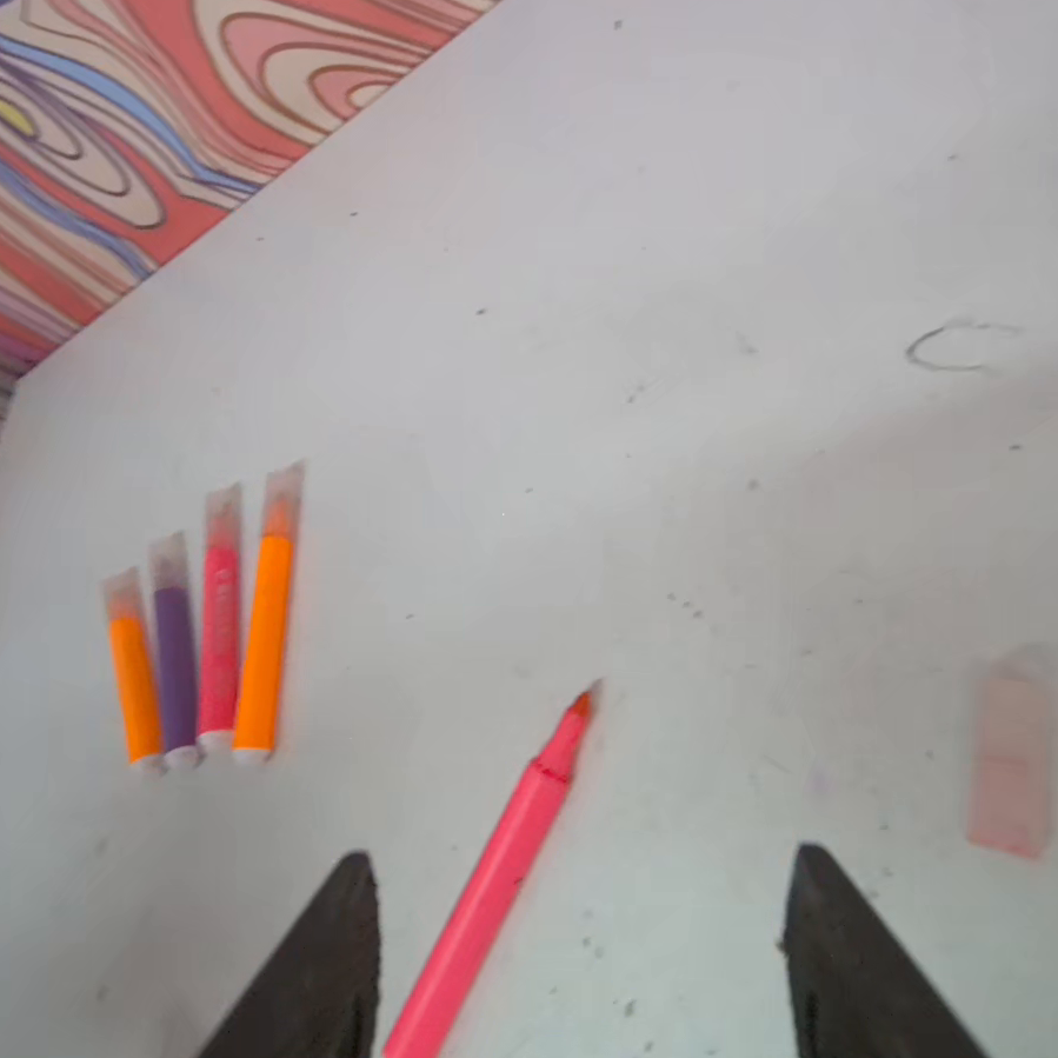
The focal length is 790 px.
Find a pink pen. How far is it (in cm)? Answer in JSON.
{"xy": [428, 1015], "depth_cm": 24.3}
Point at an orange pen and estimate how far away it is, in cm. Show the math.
Pixel: (279, 514)
Edges: (251, 762), (281, 470)
Apparent span = sqrt((281 - 251)^2 + (762 - 470)^2) = 294 px
Actual span ≈ 13.4 cm
Distance = focal length * actual span / apparent span = 790 * 13.4 / 294 = 36.0 cm
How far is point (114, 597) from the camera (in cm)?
45.7
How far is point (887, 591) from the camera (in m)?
0.222
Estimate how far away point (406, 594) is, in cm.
33.3
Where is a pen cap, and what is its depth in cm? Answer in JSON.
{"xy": [170, 553], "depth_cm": 45.2}
